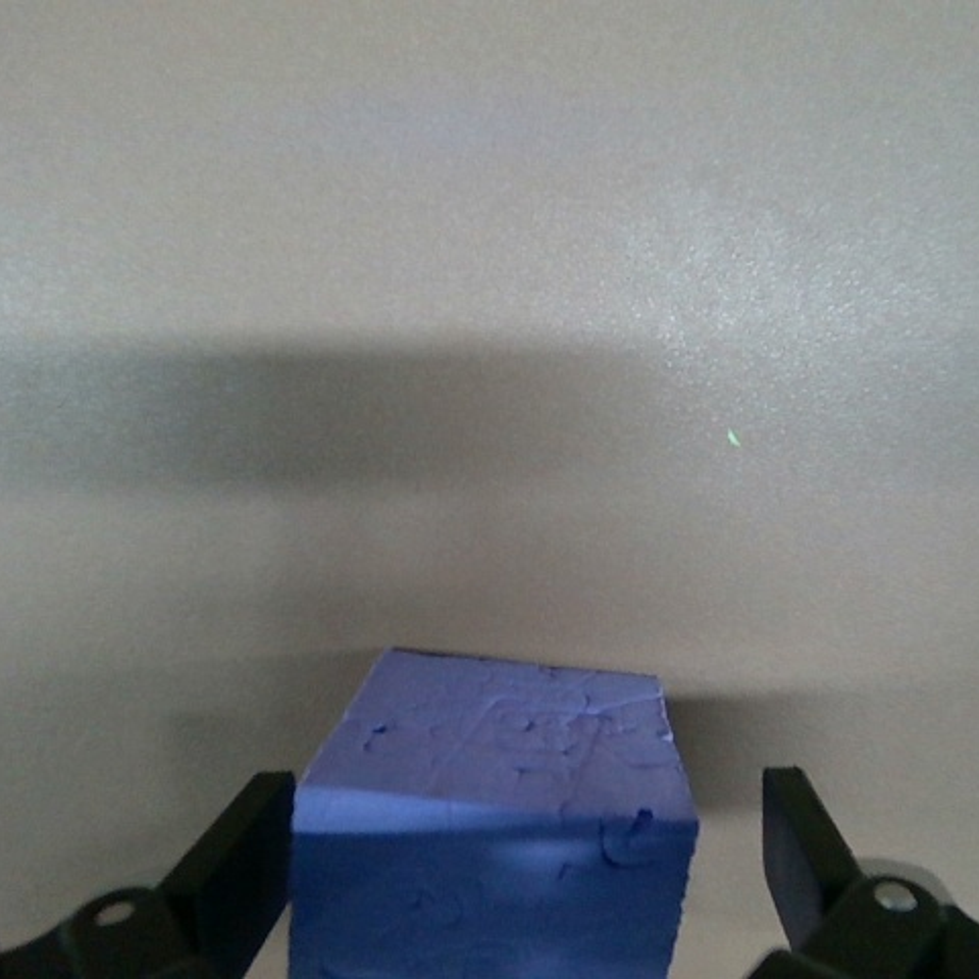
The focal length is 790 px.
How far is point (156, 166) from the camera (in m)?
0.154
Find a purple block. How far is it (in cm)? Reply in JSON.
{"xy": [494, 820], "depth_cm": 11.8}
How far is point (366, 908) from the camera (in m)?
0.119
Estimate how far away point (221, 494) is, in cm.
16.5
